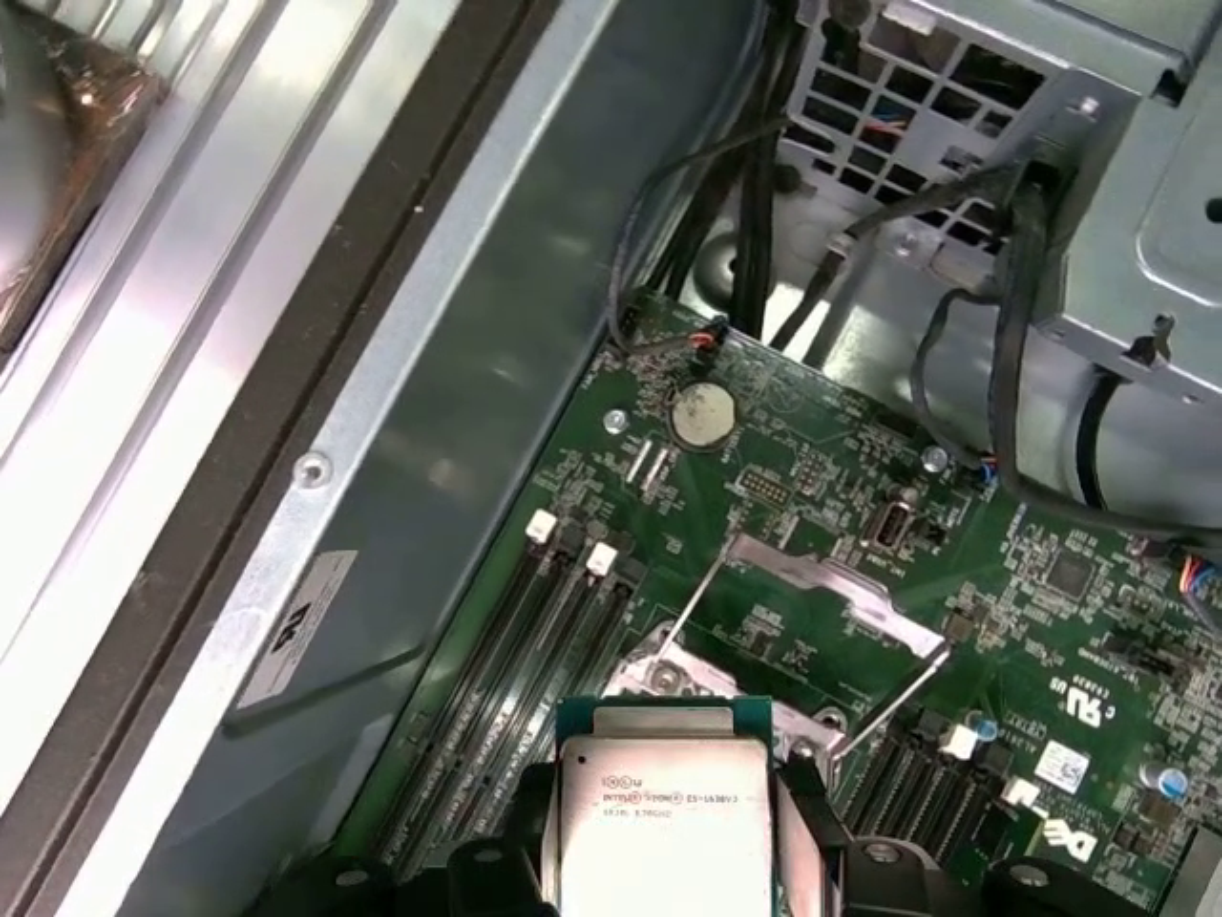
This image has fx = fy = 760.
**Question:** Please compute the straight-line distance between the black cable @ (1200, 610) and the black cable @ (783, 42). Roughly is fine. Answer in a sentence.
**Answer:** A string stretched from the black cable @ (1200, 610) to the black cable @ (783, 42) would measure 207 millimeters.

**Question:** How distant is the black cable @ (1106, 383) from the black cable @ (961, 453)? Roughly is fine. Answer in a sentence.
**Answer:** The straight-line distance between the black cable @ (961, 453) and the black cable @ (1106, 383) is 64 millimeters.

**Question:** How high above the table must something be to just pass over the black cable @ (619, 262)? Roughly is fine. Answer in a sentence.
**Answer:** The top of the black cable @ (619, 262) is 61 millimeters above the table.

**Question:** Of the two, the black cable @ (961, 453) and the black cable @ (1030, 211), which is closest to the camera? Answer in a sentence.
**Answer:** The black cable @ (961, 453) and the black cable @ (1030, 211) differ in depth, and the closer of them is the black cable @ (1030, 211).

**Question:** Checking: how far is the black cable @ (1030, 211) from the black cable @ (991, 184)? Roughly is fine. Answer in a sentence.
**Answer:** The direct distance between the black cable @ (1030, 211) and the black cable @ (991, 184) works out to 37 millimeters.

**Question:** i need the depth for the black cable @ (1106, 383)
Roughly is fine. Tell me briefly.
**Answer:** The depth of the black cable @ (1106, 383) is 238 millimeters.

